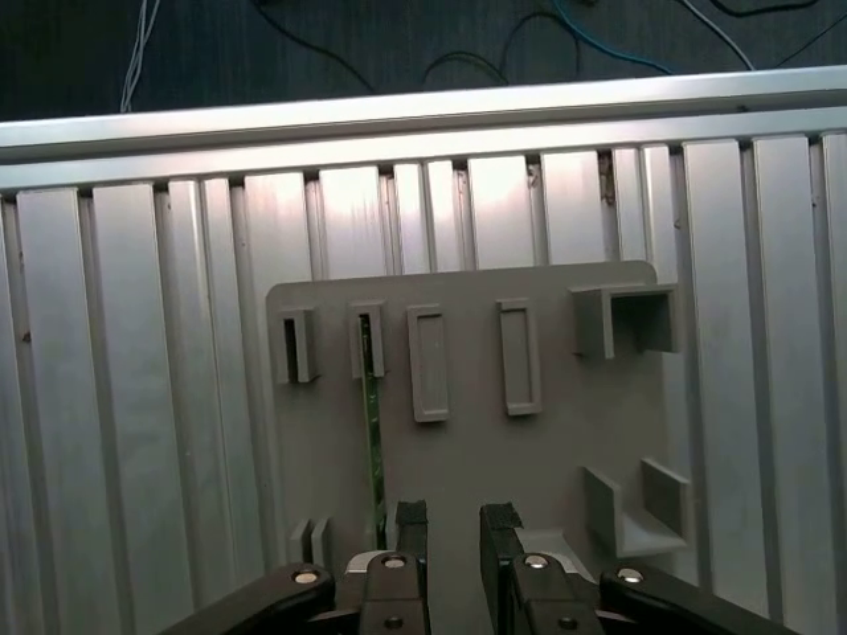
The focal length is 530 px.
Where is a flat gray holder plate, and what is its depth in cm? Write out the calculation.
Location: (556, 463)
Edge pixels: (280, 464), (665, 439)
Size in pixels = sqrt((665 - 280)^2 + (464 - 439)^2) = 386 px
True size: about 20.5 cm
Distance = focal length * true size / size in pixels = 530 * 20.5 / 386 = 28.1 cm
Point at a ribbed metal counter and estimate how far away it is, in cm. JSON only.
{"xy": [134, 398], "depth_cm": 27.6}
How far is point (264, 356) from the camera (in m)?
0.279
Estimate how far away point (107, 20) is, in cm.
108.8
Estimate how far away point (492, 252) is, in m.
0.282
